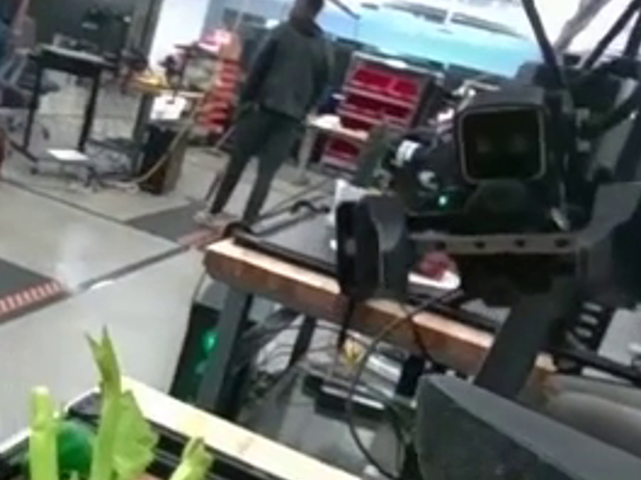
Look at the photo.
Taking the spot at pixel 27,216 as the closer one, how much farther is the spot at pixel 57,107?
0.94 m
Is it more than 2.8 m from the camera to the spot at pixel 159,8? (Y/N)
Y
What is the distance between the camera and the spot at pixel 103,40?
5.39 m
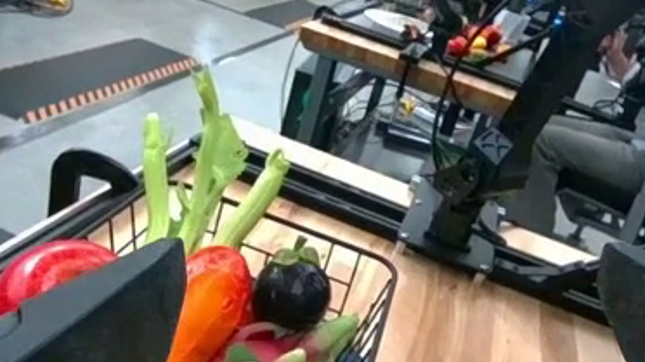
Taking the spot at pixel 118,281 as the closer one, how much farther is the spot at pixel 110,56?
3.48 m
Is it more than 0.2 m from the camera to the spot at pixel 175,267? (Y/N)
N
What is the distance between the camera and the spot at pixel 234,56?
4.12 m
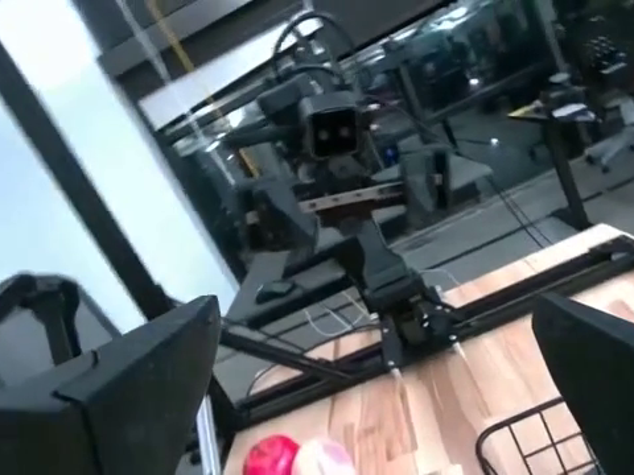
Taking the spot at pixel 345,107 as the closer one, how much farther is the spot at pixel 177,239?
3.12 m
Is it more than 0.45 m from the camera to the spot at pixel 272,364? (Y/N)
Y
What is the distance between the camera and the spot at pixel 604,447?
0.08 m
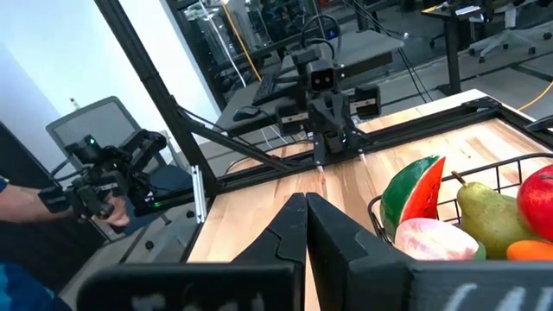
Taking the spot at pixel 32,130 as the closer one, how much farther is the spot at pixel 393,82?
1.22 m
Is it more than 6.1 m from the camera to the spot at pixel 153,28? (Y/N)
N
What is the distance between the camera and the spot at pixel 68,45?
2.47 m
